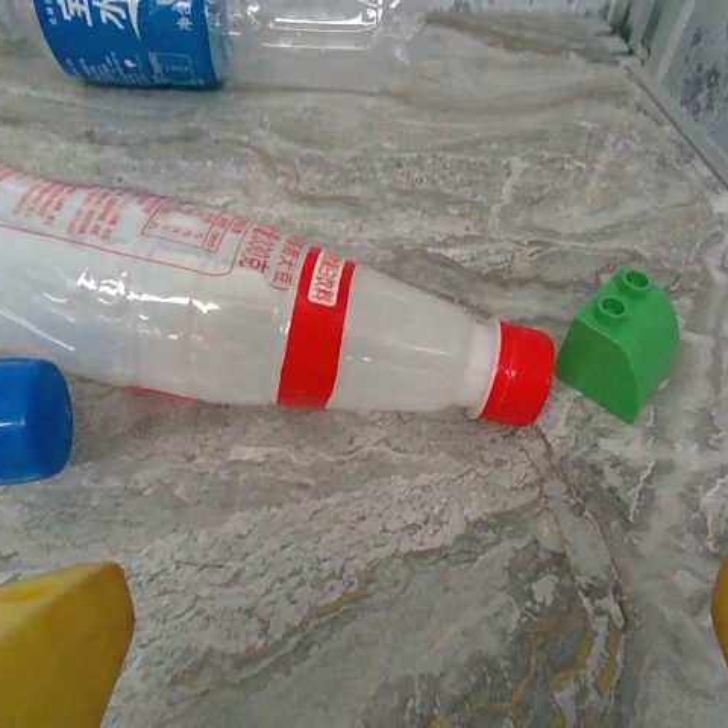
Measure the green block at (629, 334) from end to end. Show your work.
True size ≈ 4.2 cm
Endpoints: (589, 396), (660, 287)
Size in pixels = √((660 - 589)² + (396 - 287)²) = 130 px
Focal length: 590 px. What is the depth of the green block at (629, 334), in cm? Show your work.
Depth = focal length · true size / size in pixels = 590 · 4.2 / 130 = 19.1 cm
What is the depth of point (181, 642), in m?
0.141
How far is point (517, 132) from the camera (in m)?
0.294
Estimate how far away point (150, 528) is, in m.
0.157
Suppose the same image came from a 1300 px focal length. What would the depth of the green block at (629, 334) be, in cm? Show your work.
Depth = focal length · true size / size in pixels = 1300 · 4.2 / 130 = 42.0 cm
